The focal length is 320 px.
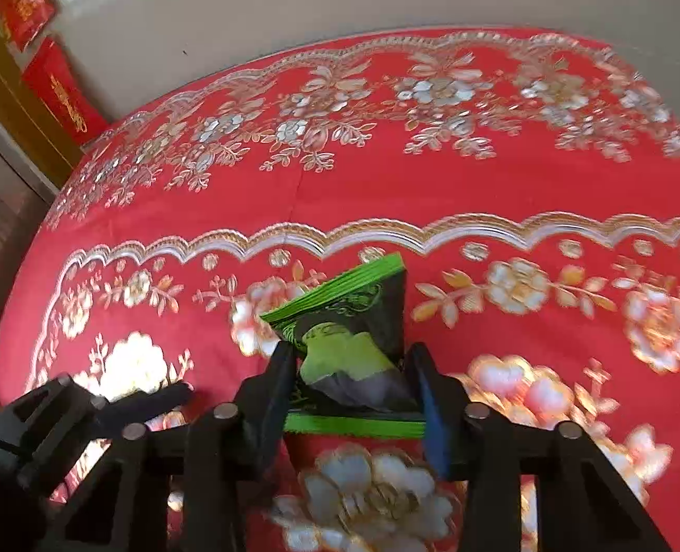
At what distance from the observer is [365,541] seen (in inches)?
3.67

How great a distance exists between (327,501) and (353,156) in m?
0.188

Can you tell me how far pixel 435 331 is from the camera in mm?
129

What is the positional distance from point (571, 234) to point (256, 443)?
0.523ft

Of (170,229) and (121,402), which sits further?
(170,229)

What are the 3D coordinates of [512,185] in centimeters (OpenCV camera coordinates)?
(9.3, -4.8, 15.1)

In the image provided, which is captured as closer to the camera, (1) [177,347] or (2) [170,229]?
(1) [177,347]

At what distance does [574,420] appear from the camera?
0.092 m

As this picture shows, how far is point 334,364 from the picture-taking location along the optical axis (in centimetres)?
9.8

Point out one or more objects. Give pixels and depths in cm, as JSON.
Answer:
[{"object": "green-and-black crimped foil snack packet", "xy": [350, 331], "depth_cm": 10.4}, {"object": "red cloth", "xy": [511, 175], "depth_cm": 15.5}]

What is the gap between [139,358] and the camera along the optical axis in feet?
0.541

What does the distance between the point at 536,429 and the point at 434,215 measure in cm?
11.5

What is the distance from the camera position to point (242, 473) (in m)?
0.064

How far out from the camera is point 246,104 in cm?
27.7

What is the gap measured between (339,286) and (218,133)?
230 mm

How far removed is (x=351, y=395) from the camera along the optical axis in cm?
9.5

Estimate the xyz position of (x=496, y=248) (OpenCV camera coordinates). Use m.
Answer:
(0.073, -0.013, 0.137)

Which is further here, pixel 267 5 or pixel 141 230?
pixel 267 5
